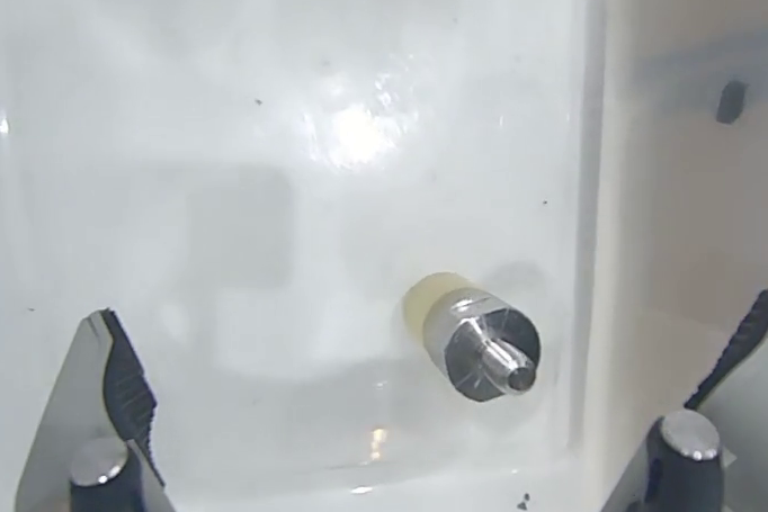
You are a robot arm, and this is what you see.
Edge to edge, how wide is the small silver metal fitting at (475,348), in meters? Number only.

0.023

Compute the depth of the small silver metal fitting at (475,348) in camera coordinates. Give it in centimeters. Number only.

12.8

